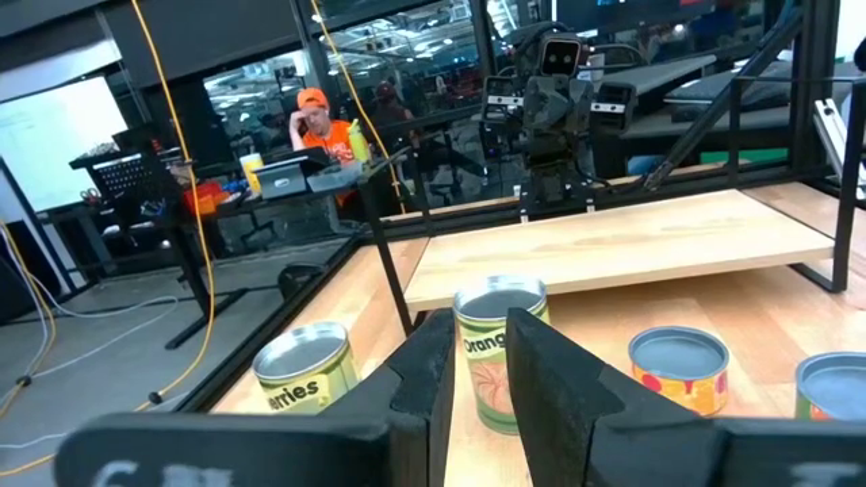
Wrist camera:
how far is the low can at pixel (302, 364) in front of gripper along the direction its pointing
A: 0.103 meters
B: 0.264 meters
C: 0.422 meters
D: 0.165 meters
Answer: D
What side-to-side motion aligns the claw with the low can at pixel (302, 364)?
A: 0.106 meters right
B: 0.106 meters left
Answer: B
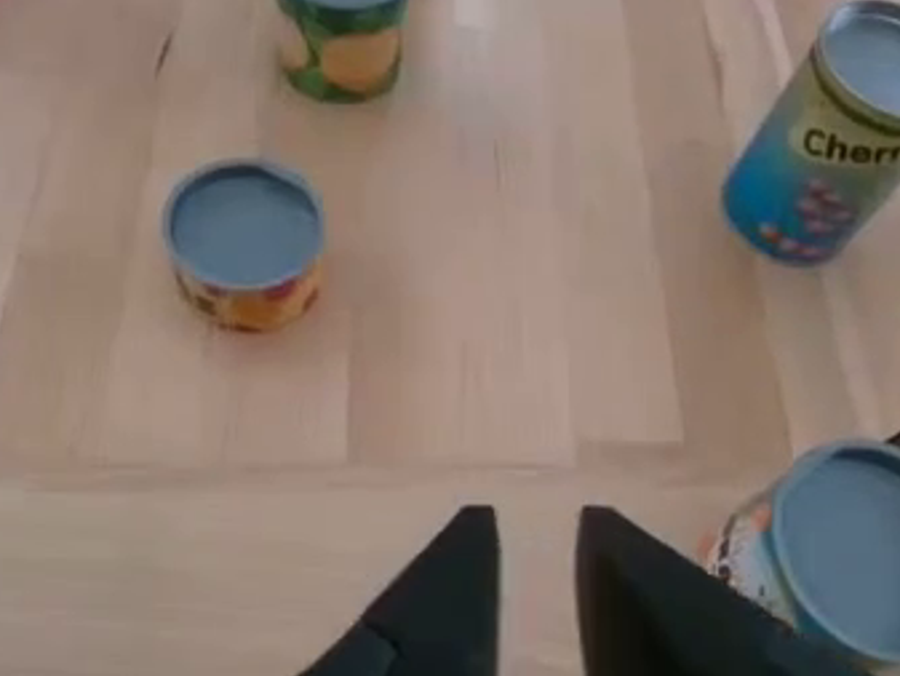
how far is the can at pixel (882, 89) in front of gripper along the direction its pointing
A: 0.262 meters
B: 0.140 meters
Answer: A
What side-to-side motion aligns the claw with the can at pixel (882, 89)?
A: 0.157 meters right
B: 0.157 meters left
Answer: A
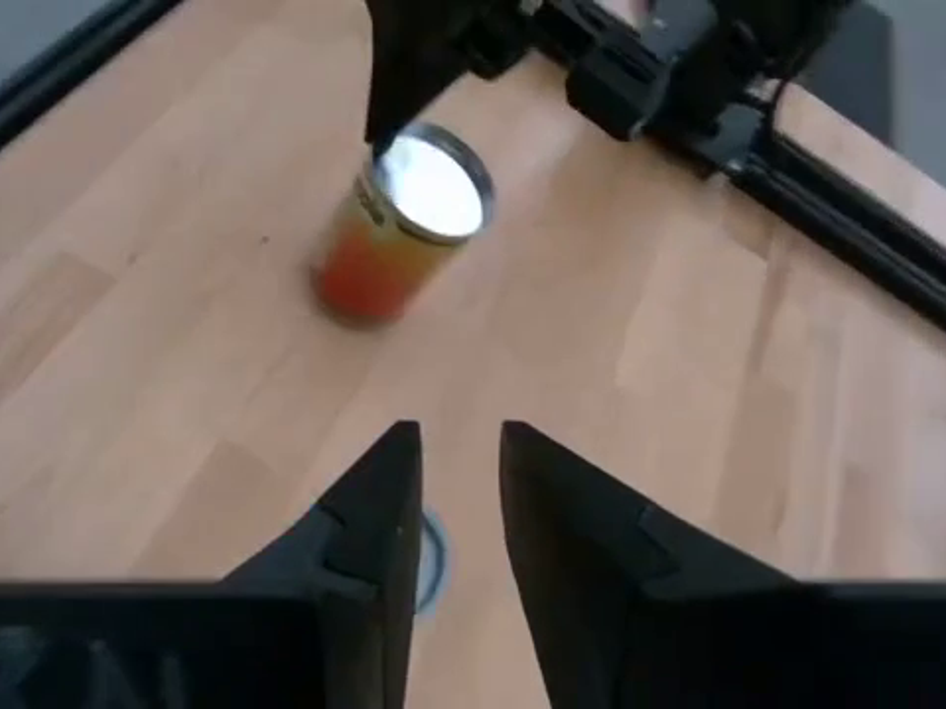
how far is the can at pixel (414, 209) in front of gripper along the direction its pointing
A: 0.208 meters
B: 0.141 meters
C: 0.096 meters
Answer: A
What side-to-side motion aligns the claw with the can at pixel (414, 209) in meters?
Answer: 0.007 meters left
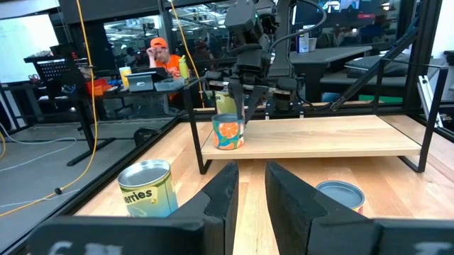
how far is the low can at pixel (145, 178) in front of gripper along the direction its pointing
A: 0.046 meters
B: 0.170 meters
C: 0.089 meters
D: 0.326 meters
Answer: B
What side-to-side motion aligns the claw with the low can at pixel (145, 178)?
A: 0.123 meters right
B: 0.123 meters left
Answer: B
